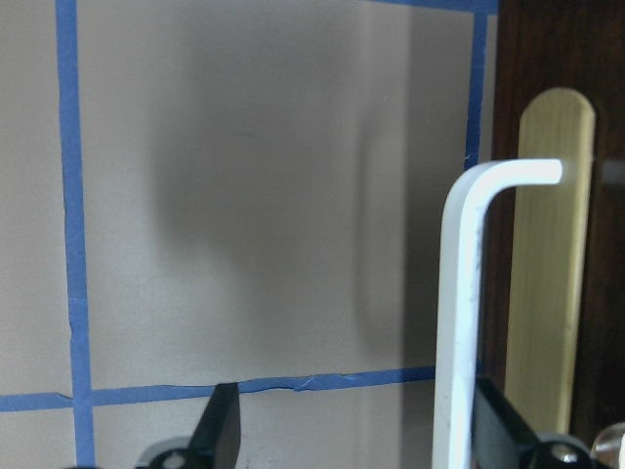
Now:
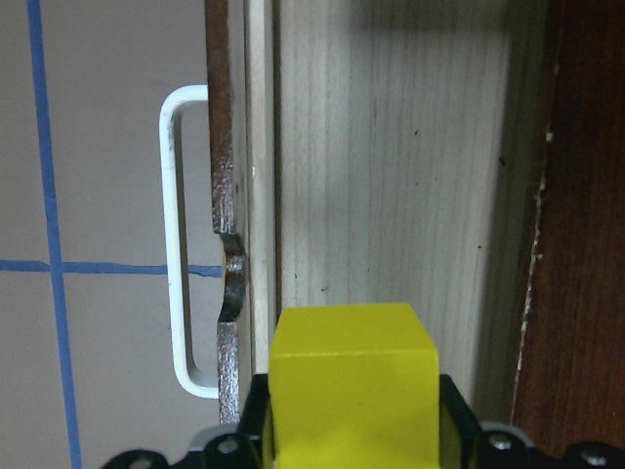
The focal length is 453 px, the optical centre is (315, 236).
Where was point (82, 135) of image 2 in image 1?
[133, 206]
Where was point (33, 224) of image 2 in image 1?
[48, 338]
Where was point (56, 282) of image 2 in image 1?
[81, 422]
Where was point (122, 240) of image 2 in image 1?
[185, 352]
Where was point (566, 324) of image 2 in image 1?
out of view
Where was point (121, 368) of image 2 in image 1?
out of view
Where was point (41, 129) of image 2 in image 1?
[69, 198]
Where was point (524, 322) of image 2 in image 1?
out of view
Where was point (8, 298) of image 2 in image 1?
[1, 454]
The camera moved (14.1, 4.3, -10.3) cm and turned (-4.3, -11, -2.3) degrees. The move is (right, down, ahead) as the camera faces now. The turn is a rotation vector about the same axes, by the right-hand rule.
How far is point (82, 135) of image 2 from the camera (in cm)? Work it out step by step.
Match in image 1: (133, 206)
Lens distortion: small
Corrected for the turn = (133, 206) rotated by (4.3, 11, 2.3) degrees = (229, 169)
Disparity in x = 229 − 82 = 147 px
Pixels from centre = 229 − 315 = -86 px
Depth = (focal length × move right − pixels from centre × move ahead) ÷ disparity = (453 × 14.1 − (-86) × (-10.3)) ÷ 147 = (6387.3 − 885.8) ÷ 147 = 5501.5 ÷ 147 = 37.4 cm
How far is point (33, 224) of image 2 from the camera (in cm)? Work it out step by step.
Match in image 1: (48, 338)
Lens distortion: small
Corrected for the turn = (48, 338) rotated by (4.3, 11, 2.3) degrees = (154, 288)
Disparity in x = 154 − 33 = 121 px
Pixels from centre = 154 − 315 = -161 px
Depth = (focal length × move right − pixels from centre × move ahead) ÷ disparity = (453 × 14.1 − (-161) × (-10.3)) ÷ 121 = (6387.3 − 1658.3) ÷ 121 = 4729 ÷ 121 = 39.1 cm
